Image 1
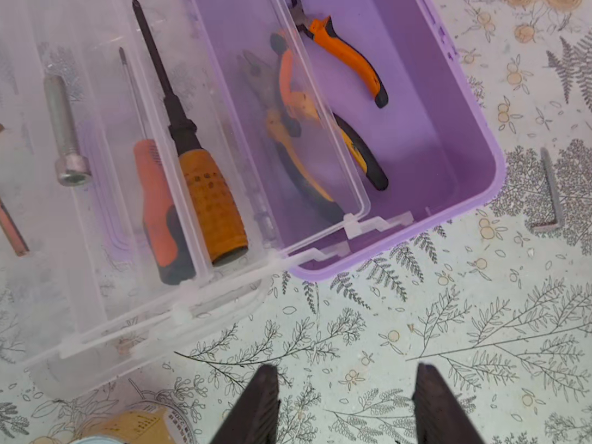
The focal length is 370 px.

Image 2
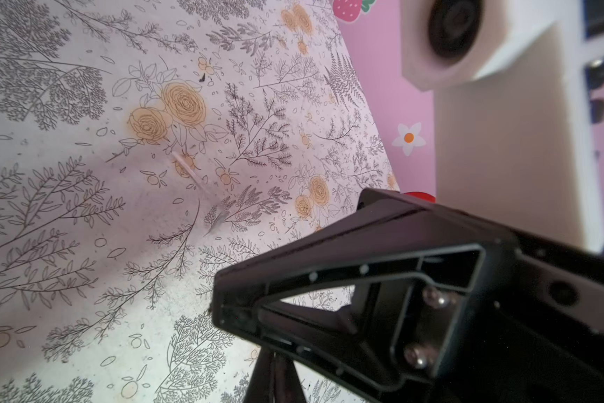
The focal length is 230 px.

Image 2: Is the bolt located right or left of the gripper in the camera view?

Right

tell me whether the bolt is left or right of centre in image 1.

Left

